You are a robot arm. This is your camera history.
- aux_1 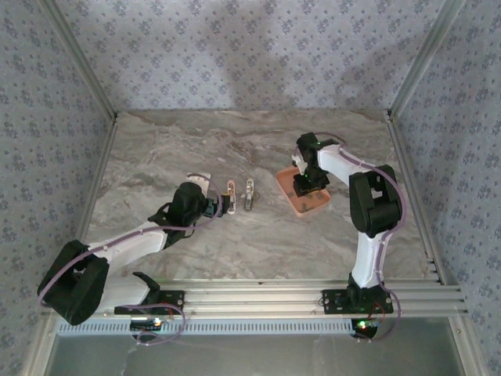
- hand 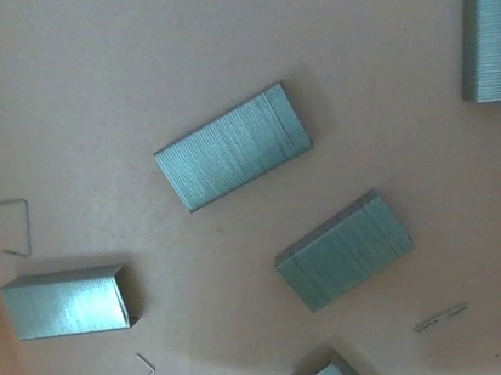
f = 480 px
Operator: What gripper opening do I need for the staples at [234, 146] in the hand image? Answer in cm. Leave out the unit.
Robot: 1.3
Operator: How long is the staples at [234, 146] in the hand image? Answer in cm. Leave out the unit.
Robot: 2.7
